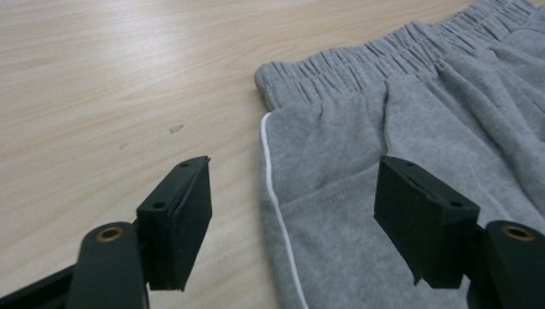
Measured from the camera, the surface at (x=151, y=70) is 20.1cm away.
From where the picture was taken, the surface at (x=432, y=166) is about 17.2cm away.
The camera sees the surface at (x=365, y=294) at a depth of 14.0cm.
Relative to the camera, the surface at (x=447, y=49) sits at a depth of 21.4cm.
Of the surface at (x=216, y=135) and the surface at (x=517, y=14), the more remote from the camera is the surface at (x=517, y=14).
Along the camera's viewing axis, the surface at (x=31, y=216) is 14.5cm out.
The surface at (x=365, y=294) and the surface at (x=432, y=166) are 8.8cm apart.
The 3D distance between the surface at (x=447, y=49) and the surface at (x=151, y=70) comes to 22.5cm.
